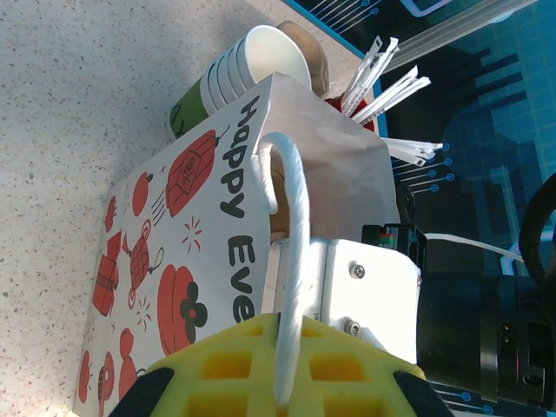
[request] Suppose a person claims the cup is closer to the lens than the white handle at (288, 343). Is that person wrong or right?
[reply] Wrong.
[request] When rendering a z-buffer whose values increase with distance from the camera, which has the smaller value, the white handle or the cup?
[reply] The white handle.
